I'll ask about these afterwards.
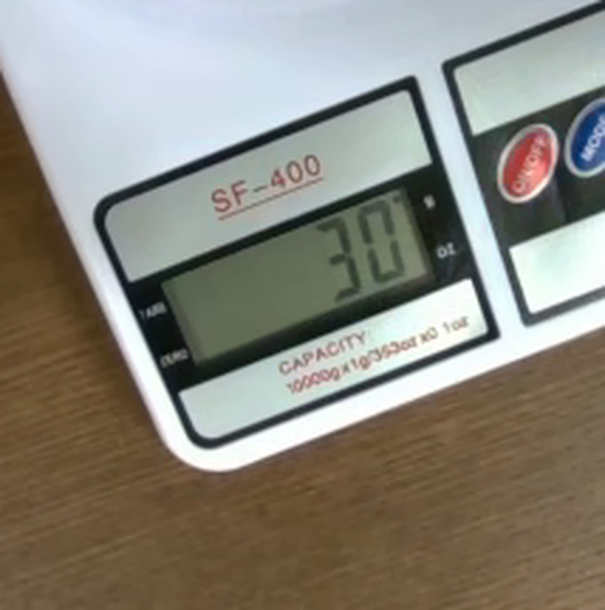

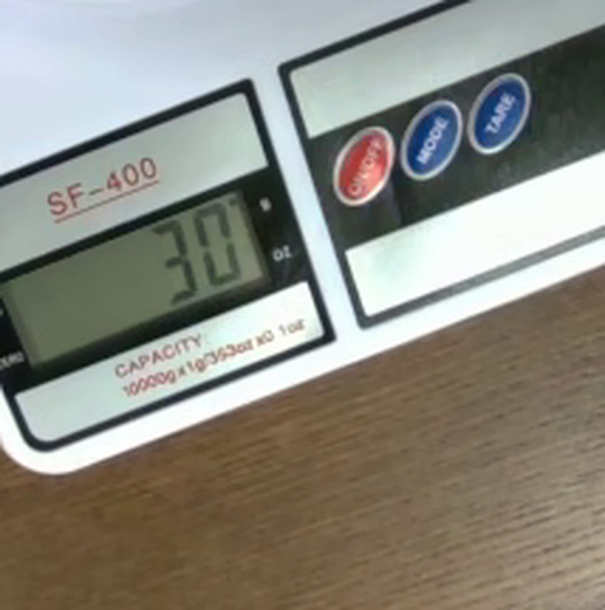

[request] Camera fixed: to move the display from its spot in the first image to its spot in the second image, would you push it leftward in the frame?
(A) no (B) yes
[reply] (B)
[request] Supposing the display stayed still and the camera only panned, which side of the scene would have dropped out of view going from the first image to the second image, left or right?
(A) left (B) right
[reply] (A)
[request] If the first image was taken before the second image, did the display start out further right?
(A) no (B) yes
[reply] (B)
